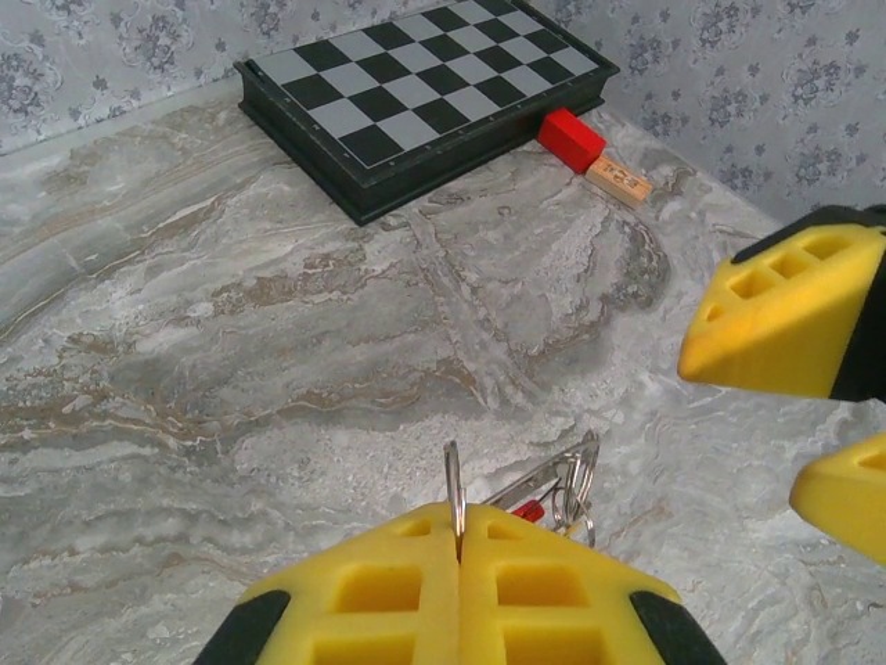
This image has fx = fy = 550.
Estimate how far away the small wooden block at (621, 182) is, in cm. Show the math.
Real span ≈ 6.0 cm
Opposite edges: (592, 165), (645, 197)
Apparent span = √((645 − 592)² + (197 − 165)²) = 62 px
Distance from the camera = focal length × real span ÷ apparent span = 550 × 6.0 ÷ 62 = 53.2 cm
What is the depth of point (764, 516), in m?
0.378
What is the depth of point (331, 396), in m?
0.361
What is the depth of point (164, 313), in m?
0.369
